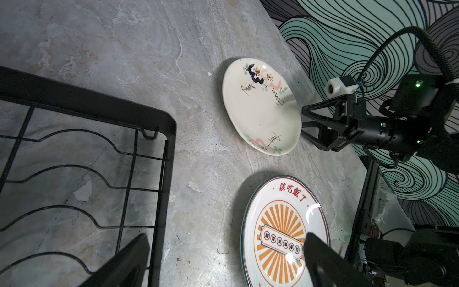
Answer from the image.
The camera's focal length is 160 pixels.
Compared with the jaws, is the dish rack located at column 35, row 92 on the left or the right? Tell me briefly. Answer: For the dish rack, it's left.
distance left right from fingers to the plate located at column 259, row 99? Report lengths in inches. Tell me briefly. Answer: Around 2.8 in to the right.
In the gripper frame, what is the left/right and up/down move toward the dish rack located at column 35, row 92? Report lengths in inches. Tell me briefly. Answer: Go 6.5 in to the left and 2.5 in up.
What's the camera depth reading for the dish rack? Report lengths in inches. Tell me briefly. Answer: Its depth is about 5.5 in.
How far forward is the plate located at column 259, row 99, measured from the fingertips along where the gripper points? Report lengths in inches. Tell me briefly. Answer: Roughly 11.3 in.
